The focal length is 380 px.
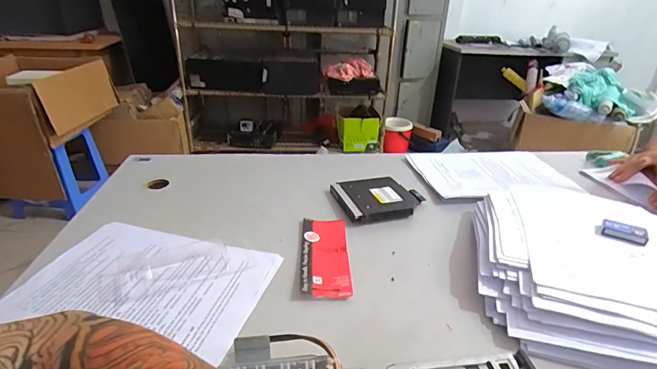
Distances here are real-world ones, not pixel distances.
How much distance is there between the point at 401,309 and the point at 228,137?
2.554 m

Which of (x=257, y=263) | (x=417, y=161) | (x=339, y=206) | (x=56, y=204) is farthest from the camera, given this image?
(x=56, y=204)

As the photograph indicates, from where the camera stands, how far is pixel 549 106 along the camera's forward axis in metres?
2.528

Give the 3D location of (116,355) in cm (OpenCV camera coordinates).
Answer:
(-12.9, 10.4, 23.3)

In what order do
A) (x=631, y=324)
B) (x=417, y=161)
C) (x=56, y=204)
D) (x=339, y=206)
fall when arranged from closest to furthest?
(x=631, y=324) < (x=339, y=206) < (x=417, y=161) < (x=56, y=204)

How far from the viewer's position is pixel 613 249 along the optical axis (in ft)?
1.688

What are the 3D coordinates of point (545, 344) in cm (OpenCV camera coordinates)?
(24.0, 17.7, 42.5)

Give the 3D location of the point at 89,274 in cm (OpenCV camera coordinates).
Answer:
(-33.5, 12.7, 54.0)

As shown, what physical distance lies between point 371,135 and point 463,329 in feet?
7.259

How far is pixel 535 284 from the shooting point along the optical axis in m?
0.456

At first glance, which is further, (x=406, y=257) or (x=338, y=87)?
(x=338, y=87)

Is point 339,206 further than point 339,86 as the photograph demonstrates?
No

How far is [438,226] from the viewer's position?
655mm

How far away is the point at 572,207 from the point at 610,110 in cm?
222.3

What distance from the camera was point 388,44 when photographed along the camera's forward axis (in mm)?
2513

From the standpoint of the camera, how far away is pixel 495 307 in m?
0.472

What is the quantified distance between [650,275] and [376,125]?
218.5 centimetres

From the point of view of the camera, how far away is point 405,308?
1.597ft

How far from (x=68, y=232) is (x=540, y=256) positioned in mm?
719

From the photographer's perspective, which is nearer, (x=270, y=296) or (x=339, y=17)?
(x=270, y=296)

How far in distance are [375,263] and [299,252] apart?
115 millimetres

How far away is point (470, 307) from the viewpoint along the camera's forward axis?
0.491 meters

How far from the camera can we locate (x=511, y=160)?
91.1 centimetres
